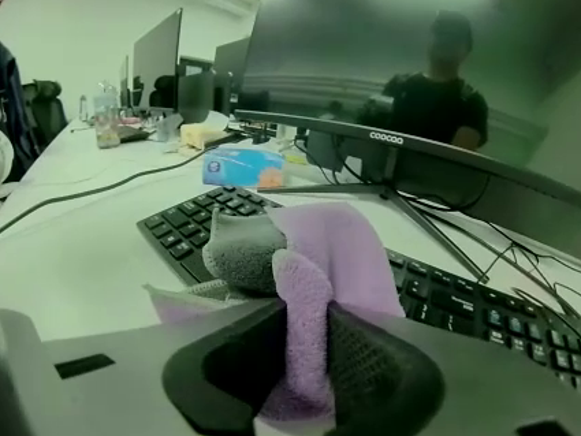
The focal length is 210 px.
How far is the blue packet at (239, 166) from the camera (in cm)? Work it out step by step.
Real span: about 13.8 cm
Edges: (202, 164), (283, 169)
Span in pixels = sqrt((283 - 202)^2 + (169 - 164)^2) = 81 px
Depth = focal length * real span / span in pixels = 210 * 13.8 / 81 = 35.8 cm
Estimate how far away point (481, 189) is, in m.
0.302
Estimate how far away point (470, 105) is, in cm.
19.9
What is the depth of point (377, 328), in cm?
7.1
